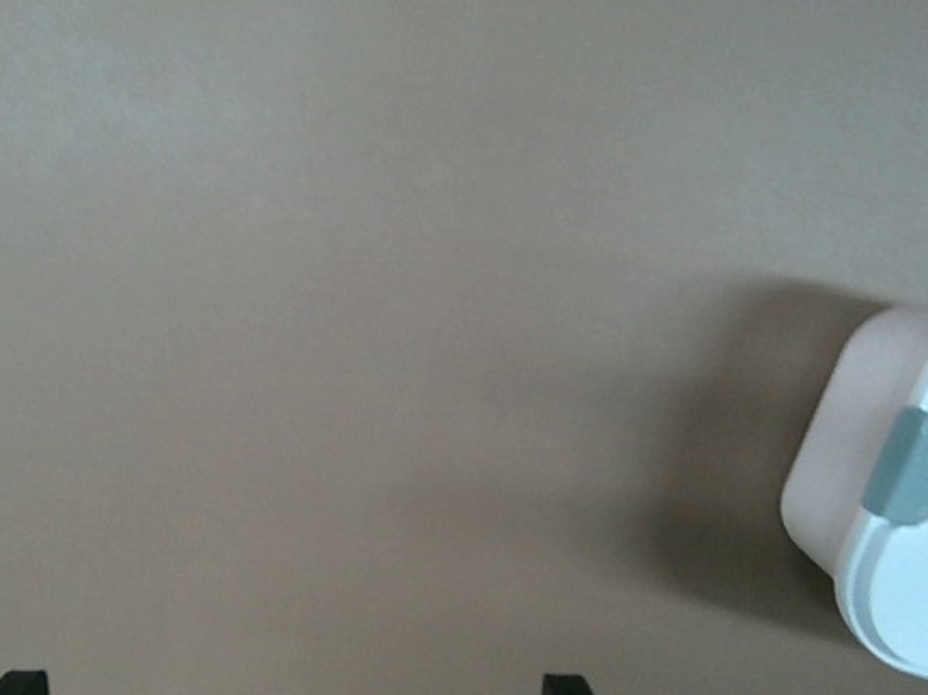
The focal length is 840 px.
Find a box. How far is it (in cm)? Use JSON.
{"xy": [922, 504], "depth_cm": 46.7}
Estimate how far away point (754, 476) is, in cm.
62.9
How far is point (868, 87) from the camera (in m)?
0.569
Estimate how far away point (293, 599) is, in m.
0.658
